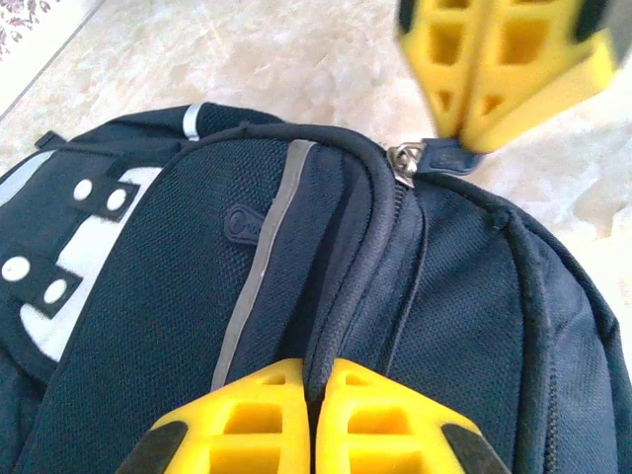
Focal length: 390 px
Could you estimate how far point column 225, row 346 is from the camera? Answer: 11.1 centimeters.
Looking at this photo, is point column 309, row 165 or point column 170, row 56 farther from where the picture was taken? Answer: Point column 170, row 56.
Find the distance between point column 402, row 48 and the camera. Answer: 11.2 centimeters.
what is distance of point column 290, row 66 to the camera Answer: 39.8 centimeters.
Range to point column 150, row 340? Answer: 12.8 centimeters.
